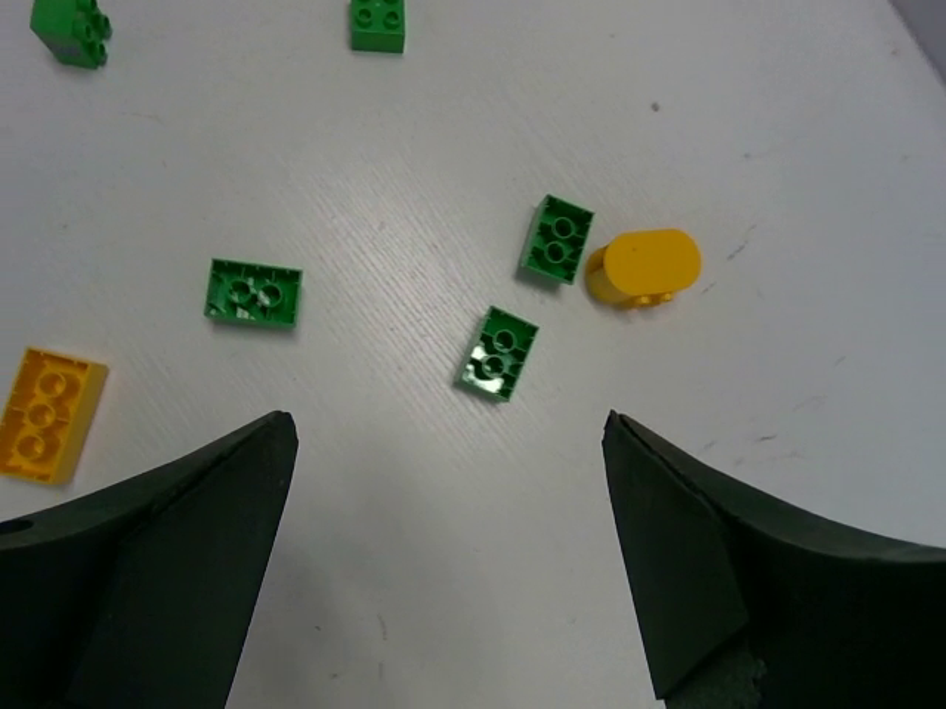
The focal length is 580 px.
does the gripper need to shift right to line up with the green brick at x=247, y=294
No
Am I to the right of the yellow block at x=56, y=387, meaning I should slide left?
Yes
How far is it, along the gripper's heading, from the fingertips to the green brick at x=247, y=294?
15.0 centimeters ahead.
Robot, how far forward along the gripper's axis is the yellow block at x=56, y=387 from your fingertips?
Roughly 9.3 centimeters.
